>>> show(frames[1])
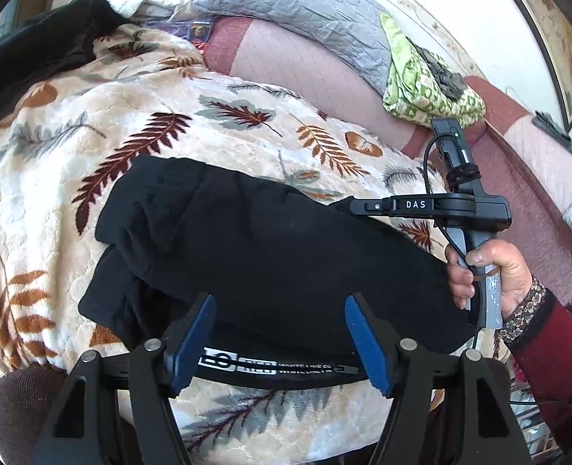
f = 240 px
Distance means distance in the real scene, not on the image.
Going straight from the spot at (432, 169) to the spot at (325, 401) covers 34.6 inches.
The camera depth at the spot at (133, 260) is 5.1 inches.
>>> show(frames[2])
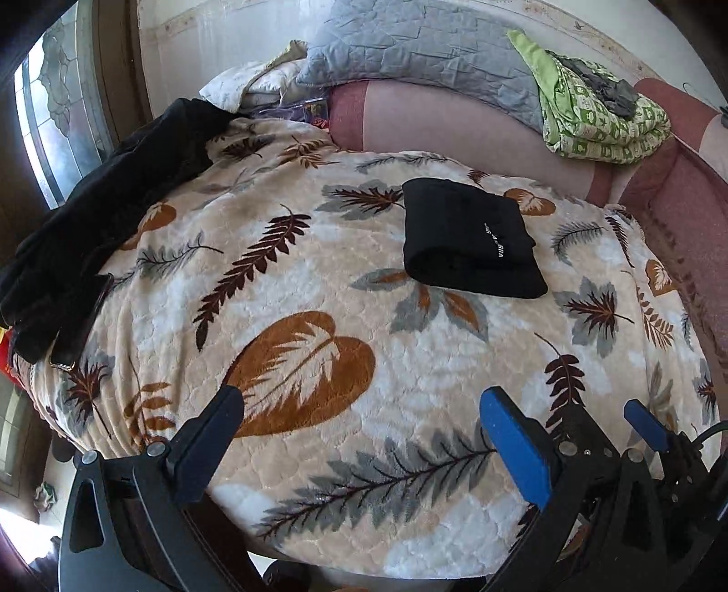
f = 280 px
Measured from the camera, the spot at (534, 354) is 10.2 inches away.
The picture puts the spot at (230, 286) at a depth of 11.7 inches.
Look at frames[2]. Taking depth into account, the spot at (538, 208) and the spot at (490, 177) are 5.5 inches apart.
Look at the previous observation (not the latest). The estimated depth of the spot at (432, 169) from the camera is 29.9 inches.
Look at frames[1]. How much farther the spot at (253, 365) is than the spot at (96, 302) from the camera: 1.5 inches.
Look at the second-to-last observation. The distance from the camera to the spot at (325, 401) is 6.4 inches.
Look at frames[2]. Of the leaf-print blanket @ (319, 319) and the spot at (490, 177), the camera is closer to the leaf-print blanket @ (319, 319).
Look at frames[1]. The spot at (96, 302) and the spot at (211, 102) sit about 14.4 inches from each other.
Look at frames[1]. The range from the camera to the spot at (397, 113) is 23.5 inches.
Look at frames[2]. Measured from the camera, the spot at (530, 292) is 12.0 inches away.
